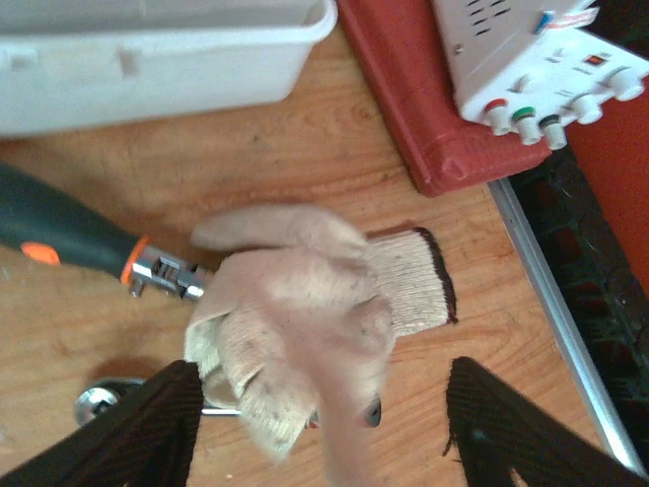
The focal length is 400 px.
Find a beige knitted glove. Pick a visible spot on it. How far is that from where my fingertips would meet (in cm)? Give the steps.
Where the fingertips would meet: pixel (324, 377), depth ≈ 9.6 cm
Beige knitted glove: pixel (298, 320), depth ≈ 21.1 cm
Forward = object depth - fingertip depth = 21.1 - 9.6 = 11.5 cm
Right of the fingertips ≈ -1.3 cm
Down from the fingertips ≈ 0.9 cm
Distance = √(forward² + right² + down²) = √(11.5² + (-1.3)² + 0.9²) = 11.6 cm
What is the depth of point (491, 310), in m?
0.279
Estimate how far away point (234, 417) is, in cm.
20.8
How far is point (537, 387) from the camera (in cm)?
27.1
